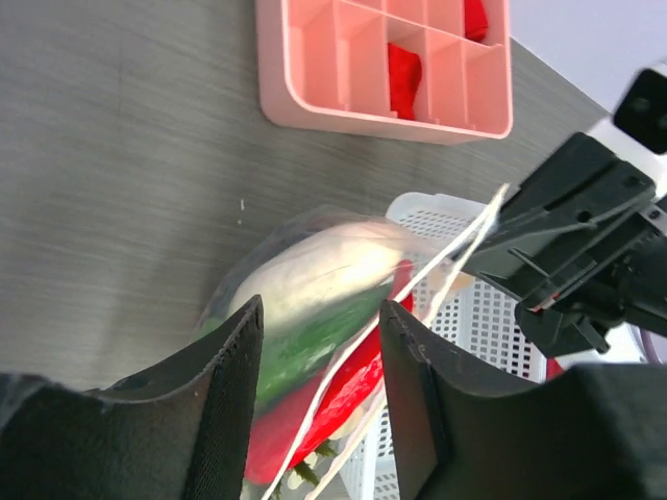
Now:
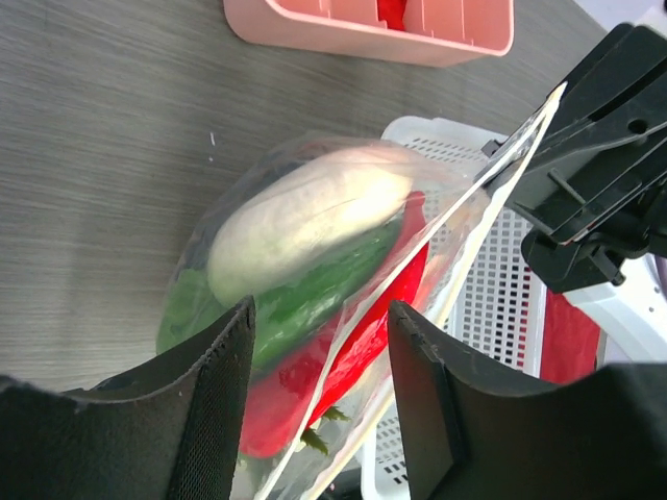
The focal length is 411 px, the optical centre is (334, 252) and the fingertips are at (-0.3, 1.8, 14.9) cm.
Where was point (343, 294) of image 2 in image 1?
[337, 344]
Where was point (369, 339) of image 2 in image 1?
[358, 382]
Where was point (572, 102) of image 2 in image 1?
[531, 194]
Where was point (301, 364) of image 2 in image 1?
[299, 402]
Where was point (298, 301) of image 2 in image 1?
[299, 348]
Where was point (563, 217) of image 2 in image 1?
[530, 287]
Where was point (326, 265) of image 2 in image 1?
[324, 319]
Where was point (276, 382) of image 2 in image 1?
[276, 417]
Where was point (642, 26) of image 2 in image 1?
[591, 137]
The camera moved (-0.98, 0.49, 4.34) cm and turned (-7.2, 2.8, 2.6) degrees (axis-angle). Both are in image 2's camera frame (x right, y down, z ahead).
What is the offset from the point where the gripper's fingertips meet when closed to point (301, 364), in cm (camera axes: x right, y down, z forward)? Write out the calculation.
In image 1: (299, 402)
Lens distortion: small, but the point shifts too little to triangulate reliably
Depth ≈ 18.2 cm
Right of the camera = (x - centre x) · depth / focal length = (301 - 334) · 18.2 / 411 = -1.5 cm
Down from the camera = (y - centre y) · depth / focal length = (364 - 252) · 18.2 / 411 = 5.0 cm
From the fingertips = (right, down, depth) - fingertips = (-1.5, 5.0, 18.2) - (-0.3, 1.8, 14.9) = (-1.2, 3.2, 3.3) cm
Between the fingers? no
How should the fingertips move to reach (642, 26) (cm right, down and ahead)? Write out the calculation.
In image 1: (591, 137)
Lens distortion: small
Without the rotation = (591, 137) rotated by (7.2, -2.8, -2.6) degrees = (568, 72)
Shift in x = 568 - 642 = -74 px
Pixels from centre = 568 - 334 = 234 px
Depth = (focal length · move right - pixels from centre · move ahead) / shift = (411 · (-0.98) - 234 · 4.34) / (-74) = (-402.78 - 1015.56) / (-74) = -1418.34 / (-74) = 19.2 cm
Right of the camera ≈ 14.6 cm
Down from the camera ≈ -10.7 cm
From the fingertips = (right, down, depth) - fingertips = (14.6, -10.7, 19.2) - (-0.3, 1.8, 14.9) = (14.9, -12.5, 4.3) cm
Between the fingers? no
